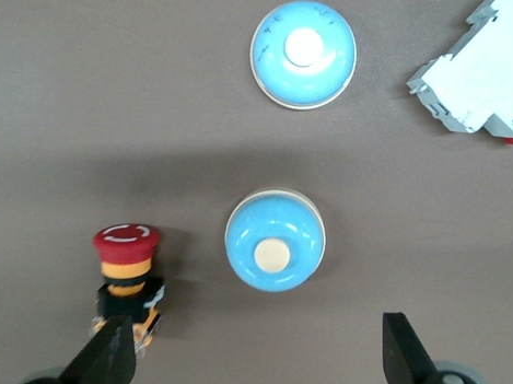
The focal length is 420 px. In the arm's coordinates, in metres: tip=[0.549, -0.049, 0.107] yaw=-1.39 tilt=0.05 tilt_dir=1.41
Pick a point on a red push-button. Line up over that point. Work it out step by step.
Red push-button: at (127, 276)
Spot straight below the gripper: (271, 260)
Gap right in the image ≈ -0.088 m
Gap up in the image ≈ -0.012 m
Image right, in the arm's axes = (cos(yaw), sin(yaw)) = (cos(-1.39), sin(-1.39)) = (0.180, -0.984)
Image up, in the arm's axes = (-sin(yaw), cos(yaw)) = (0.984, 0.180)
Move = gap right × image right + gap up × image up = -0.088 × (0.180, -0.984) + (-0.012) × (0.984, 0.180) = (-0.028, 0.084) m
Goal = tip + move = (0.549, -0.049) + (-0.028, 0.084) = (0.521, 0.035) m
Distance to move = √((-0.028)² + 0.084²) = 0.089 m
Lined up before the move (within 0.02 m)? 0.089 ≥ 0.02, so no
